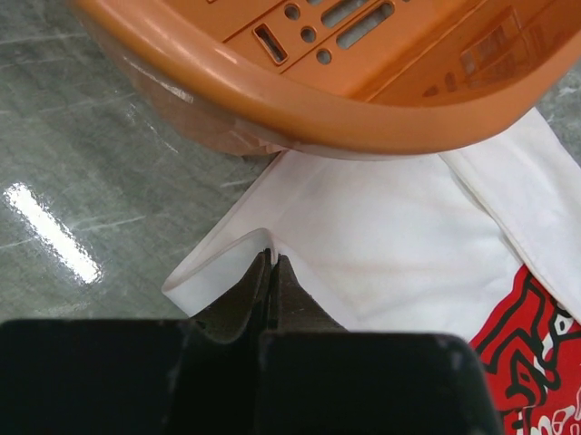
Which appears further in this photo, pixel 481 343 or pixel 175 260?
pixel 481 343

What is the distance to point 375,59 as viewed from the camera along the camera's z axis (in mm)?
237

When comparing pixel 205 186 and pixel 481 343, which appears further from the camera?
pixel 481 343

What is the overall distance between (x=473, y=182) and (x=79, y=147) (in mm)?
273

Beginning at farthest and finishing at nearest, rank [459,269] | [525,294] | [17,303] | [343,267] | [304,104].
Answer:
[525,294]
[459,269]
[343,267]
[17,303]
[304,104]

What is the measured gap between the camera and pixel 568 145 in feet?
1.05

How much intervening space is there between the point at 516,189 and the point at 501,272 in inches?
2.72

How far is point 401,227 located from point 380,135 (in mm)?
208

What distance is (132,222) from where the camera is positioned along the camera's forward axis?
0.679ft

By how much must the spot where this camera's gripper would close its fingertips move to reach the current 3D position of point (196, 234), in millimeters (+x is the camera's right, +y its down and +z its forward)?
(-51, -9, 69)

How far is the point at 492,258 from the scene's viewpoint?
0.29 meters

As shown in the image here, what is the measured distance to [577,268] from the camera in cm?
31.7

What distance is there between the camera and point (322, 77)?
225mm

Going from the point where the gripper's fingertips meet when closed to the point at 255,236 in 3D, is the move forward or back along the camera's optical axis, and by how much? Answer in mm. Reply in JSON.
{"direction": "forward", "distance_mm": 64}

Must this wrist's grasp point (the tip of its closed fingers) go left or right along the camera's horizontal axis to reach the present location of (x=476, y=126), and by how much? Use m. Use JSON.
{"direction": "right", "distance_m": 0.042}

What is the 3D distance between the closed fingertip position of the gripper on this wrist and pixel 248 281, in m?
0.04

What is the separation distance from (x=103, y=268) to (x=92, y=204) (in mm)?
37

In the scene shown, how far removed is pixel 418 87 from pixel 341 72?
58 millimetres

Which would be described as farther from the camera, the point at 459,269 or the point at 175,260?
the point at 459,269

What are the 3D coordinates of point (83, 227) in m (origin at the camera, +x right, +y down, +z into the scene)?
(-0.116, 0.005, 0.199)

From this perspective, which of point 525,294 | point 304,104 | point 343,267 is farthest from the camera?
point 525,294

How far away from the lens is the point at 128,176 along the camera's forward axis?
8.07 inches

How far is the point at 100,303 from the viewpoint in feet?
0.67

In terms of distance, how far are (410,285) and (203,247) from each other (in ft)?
0.51

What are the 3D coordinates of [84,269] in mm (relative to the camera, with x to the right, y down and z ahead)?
(-116, 28, 200)

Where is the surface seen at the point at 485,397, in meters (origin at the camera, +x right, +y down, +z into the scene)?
(0.017, 0.015, 0.030)

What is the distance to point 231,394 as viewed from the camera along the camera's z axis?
2.28 inches
